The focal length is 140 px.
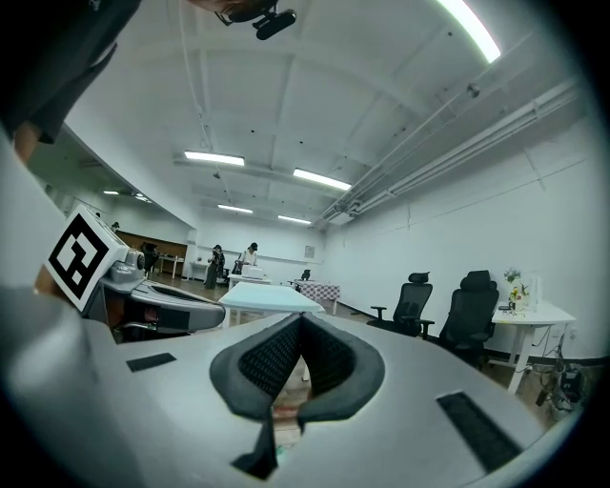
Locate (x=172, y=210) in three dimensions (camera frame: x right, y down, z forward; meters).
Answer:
(-4.015, -0.964, 3.455)

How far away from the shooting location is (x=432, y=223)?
2.097m

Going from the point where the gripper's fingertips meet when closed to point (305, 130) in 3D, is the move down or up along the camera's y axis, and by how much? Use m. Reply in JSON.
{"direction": "up", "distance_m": 2.249}

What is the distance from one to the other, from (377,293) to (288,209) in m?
4.062

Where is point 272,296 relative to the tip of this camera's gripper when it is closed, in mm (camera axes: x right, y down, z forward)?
(-298, 486, 1230)

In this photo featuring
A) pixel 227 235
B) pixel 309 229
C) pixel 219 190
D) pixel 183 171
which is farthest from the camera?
pixel 309 229

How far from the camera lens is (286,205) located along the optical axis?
5.270 m

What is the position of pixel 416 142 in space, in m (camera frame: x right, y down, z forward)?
(2.131, -1.879, 1.989)

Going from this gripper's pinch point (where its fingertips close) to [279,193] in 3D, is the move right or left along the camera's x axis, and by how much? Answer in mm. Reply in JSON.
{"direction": "left", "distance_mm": 767}

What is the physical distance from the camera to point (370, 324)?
153.2 cm

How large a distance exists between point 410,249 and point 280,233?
4.687 meters

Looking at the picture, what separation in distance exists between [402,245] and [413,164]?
176.0 centimetres

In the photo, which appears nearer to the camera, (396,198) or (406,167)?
(406,167)

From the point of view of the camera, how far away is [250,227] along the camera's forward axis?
5.720 m

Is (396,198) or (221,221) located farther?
(221,221)

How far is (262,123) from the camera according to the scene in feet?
7.505

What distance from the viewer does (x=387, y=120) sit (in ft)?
6.327

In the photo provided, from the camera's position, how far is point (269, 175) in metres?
3.557

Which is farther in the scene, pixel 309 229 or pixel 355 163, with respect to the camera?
pixel 309 229

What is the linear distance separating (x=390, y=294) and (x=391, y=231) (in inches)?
56.19

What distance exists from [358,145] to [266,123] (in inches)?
75.68

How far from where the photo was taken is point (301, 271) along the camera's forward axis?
598.3 cm

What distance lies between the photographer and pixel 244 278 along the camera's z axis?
2.593 m

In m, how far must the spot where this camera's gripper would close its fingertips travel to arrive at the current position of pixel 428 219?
3.163

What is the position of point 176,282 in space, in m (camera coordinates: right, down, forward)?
(-4.113, 1.333, 3.705)

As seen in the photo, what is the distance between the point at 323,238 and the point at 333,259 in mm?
1282

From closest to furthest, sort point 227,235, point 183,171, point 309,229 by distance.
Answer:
point 183,171
point 227,235
point 309,229
